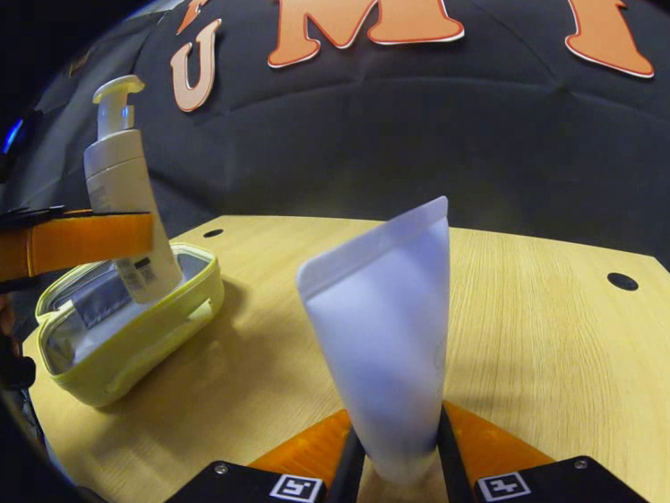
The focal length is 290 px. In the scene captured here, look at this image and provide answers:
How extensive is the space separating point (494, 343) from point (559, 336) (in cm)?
7.5

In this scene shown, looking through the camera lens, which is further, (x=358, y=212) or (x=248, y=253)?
(x=358, y=212)

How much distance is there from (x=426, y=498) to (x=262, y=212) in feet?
2.253

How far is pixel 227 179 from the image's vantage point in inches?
26.22

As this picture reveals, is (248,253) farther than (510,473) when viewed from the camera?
Yes

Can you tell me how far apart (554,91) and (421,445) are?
47.6 cm

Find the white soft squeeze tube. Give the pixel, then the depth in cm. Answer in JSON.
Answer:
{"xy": [387, 326], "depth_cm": 6.8}

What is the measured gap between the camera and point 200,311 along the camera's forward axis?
0.273 meters

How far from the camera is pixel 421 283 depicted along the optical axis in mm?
72

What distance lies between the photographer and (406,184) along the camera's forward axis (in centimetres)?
48.0

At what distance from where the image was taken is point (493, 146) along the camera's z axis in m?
0.363

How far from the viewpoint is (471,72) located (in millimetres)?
304

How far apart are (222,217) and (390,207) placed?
0.487m

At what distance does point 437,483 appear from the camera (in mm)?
109

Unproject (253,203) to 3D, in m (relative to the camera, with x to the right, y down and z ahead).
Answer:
(-0.206, -0.135, 0.685)

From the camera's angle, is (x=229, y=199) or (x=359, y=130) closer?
(x=359, y=130)

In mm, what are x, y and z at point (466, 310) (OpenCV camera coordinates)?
(140, 71, 277)

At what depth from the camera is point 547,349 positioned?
0.649ft
